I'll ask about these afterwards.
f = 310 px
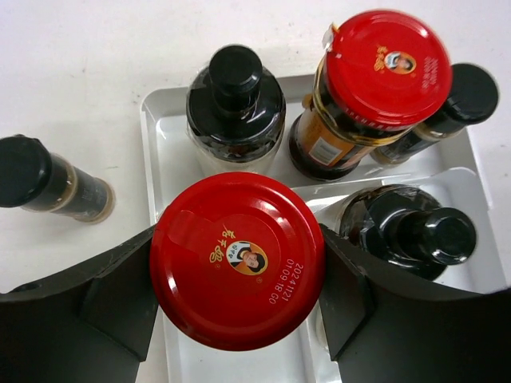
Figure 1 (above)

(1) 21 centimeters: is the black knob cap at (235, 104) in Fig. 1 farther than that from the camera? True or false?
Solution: False
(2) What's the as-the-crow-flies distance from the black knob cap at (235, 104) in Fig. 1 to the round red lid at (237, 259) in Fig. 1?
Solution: About 8.0 centimeters
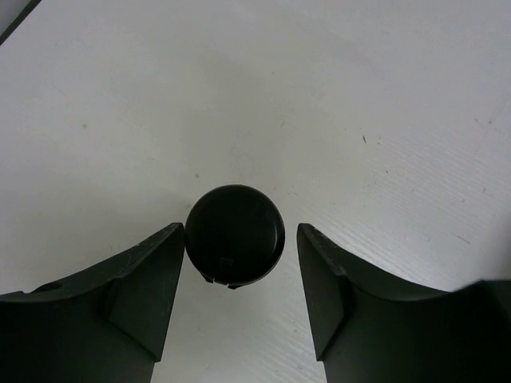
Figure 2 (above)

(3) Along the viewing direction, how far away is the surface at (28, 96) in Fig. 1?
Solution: About 28.4 centimeters
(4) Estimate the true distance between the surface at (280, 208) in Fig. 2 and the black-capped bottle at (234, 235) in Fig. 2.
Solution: About 11.4 centimeters
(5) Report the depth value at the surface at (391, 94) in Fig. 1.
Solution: About 15.3 centimeters
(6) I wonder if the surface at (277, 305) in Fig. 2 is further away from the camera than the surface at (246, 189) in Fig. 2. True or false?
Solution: True
